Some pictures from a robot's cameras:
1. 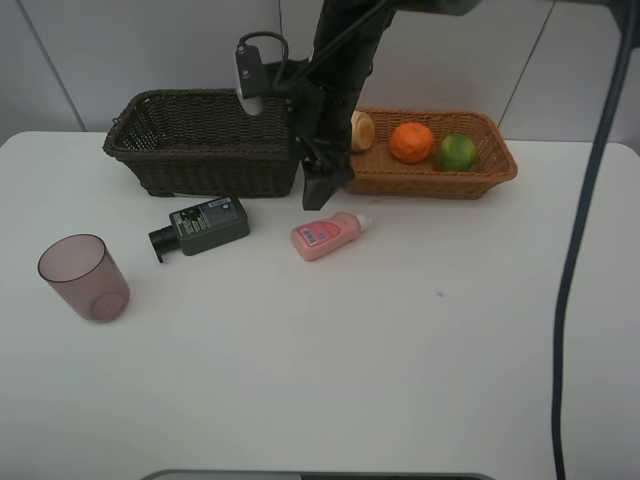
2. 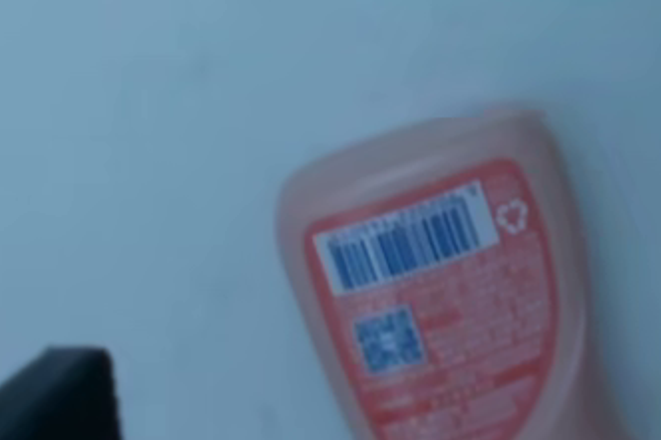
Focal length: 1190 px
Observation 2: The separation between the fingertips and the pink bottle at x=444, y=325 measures 9.4 centimeters.
